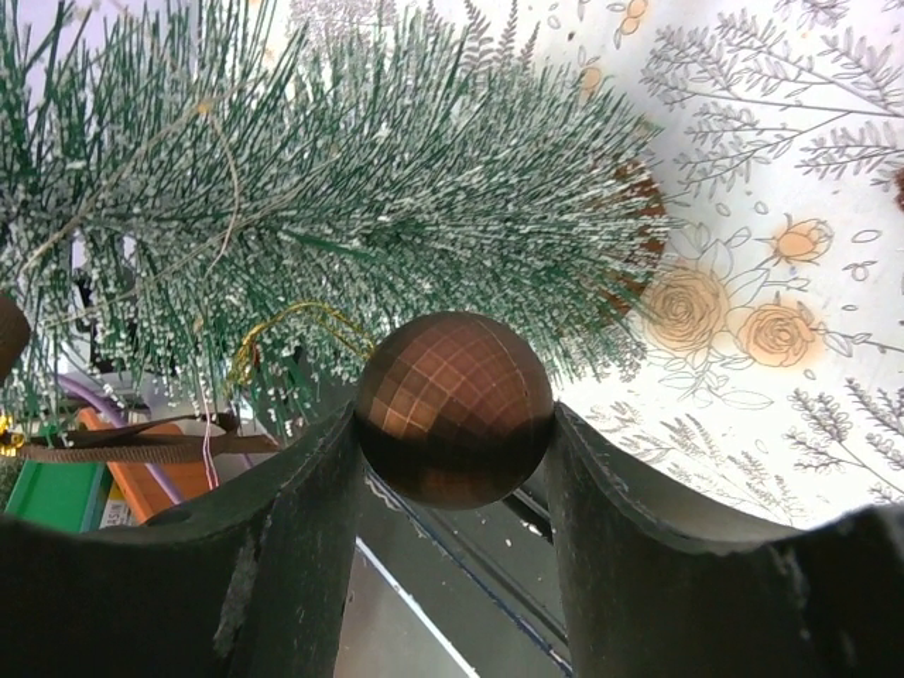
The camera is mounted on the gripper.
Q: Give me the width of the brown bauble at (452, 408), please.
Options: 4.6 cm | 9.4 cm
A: 4.6 cm
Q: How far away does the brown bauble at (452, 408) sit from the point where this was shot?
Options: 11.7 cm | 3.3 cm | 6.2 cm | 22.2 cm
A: 11.7 cm
